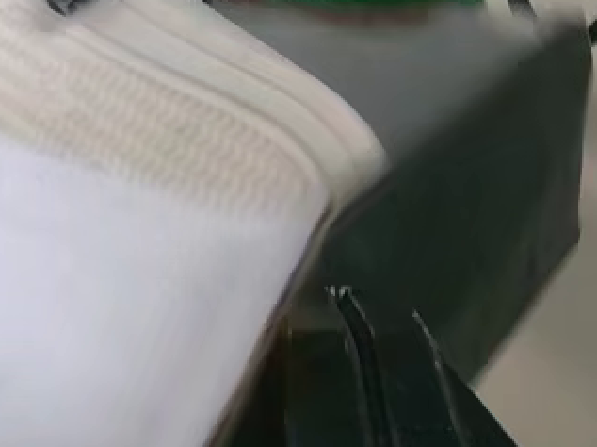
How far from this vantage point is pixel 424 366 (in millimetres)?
72

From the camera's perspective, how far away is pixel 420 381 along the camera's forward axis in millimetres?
70

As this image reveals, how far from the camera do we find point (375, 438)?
0.063 metres

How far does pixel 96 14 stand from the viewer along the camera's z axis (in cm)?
12.0
